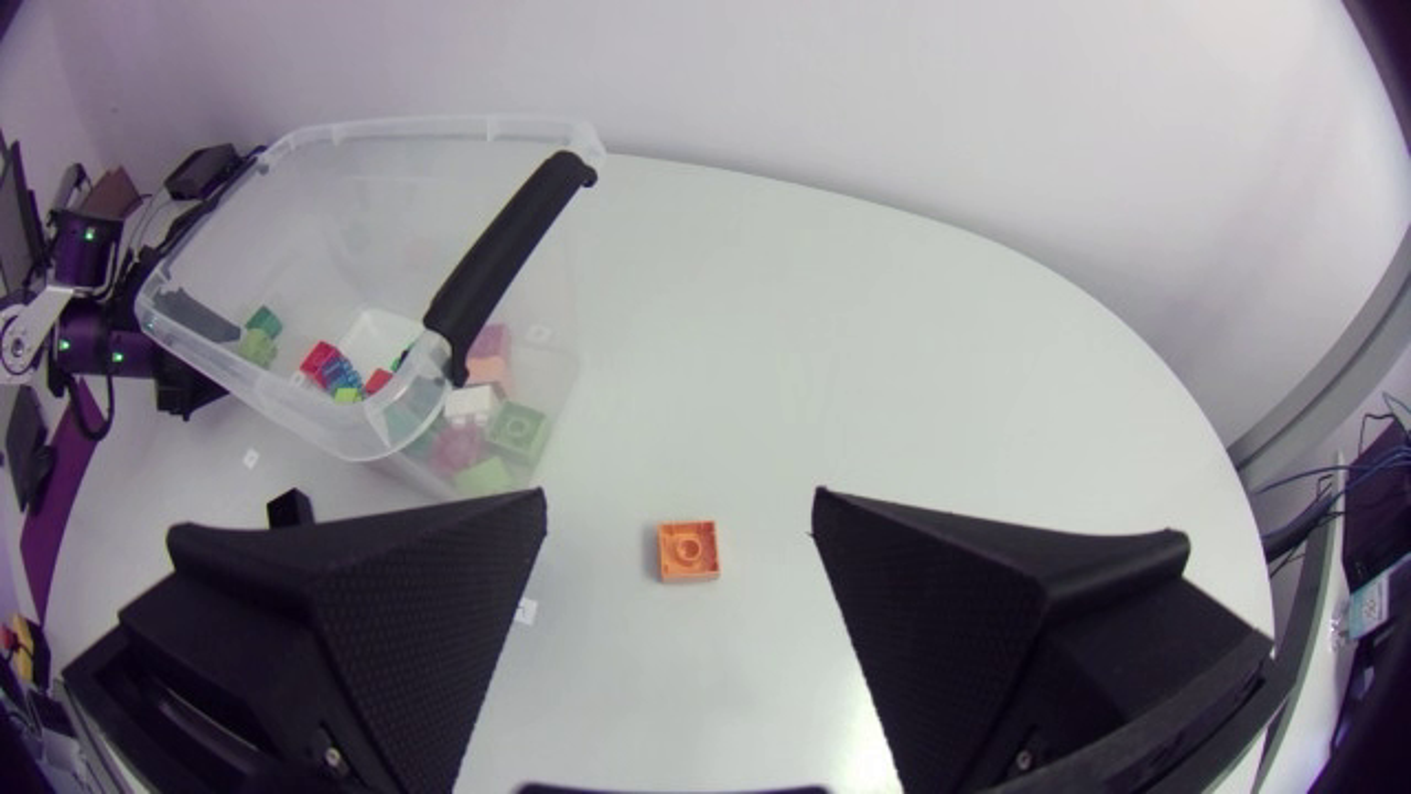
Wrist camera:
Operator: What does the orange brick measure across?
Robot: Around 0.034 meters across.
